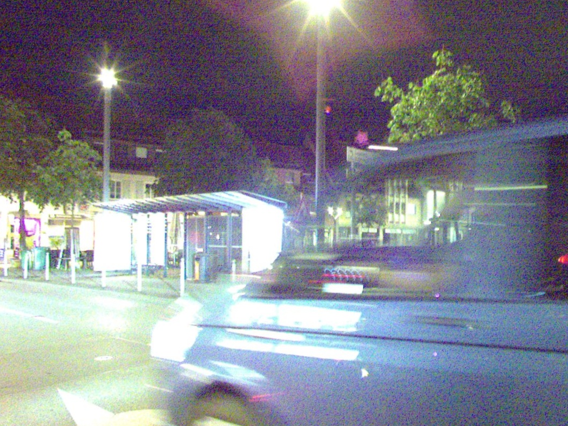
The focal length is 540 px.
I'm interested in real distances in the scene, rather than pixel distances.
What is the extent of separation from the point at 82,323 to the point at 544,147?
9101 millimetres

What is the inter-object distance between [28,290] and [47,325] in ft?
27.1

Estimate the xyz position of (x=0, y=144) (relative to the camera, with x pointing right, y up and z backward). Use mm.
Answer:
(-14417, 3371, -29015)

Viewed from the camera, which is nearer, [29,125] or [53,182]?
[53,182]

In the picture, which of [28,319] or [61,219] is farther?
[61,219]

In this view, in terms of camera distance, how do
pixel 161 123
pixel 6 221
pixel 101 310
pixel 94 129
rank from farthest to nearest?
pixel 161 123, pixel 94 129, pixel 6 221, pixel 101 310

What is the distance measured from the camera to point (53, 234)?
3914cm

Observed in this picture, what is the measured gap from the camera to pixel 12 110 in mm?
27185

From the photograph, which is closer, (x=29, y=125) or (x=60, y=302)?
(x=60, y=302)

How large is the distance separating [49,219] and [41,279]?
19.1 meters

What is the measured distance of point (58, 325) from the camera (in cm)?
930

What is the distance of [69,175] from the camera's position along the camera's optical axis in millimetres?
24504

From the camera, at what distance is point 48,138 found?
30.2 m

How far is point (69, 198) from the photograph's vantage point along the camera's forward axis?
23968mm

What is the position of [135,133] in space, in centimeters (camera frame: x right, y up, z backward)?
(-1190, 616, -4484)

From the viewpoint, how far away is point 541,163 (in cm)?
213

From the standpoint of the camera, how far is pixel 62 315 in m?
10.9

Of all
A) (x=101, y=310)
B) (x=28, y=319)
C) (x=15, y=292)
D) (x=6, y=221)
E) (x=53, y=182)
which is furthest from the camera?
(x=6, y=221)

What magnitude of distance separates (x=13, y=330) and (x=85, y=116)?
1500 inches

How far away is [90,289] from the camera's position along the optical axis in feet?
52.6

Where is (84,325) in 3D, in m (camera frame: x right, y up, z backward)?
(-3.35, -1.87, -9.36)

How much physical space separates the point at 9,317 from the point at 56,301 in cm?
321

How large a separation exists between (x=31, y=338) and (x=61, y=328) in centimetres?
84
